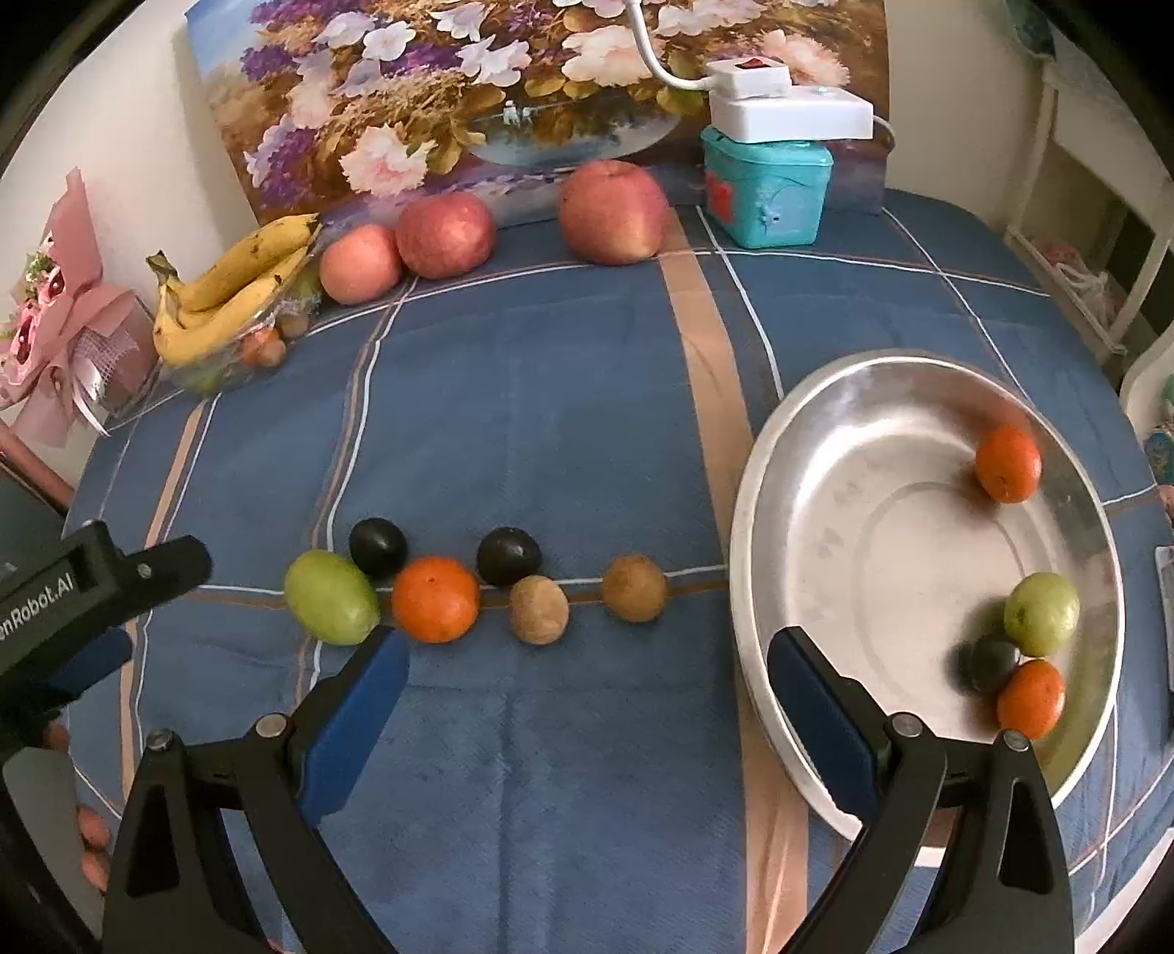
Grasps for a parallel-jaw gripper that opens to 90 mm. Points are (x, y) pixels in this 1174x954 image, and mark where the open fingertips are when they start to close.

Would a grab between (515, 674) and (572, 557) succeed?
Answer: Yes

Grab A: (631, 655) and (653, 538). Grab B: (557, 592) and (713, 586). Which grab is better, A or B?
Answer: A

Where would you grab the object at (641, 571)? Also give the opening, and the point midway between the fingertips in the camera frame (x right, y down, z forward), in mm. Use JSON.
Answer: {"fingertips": [[584, 595], [686, 589]], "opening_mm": 39, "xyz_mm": [19, 34, 169]}

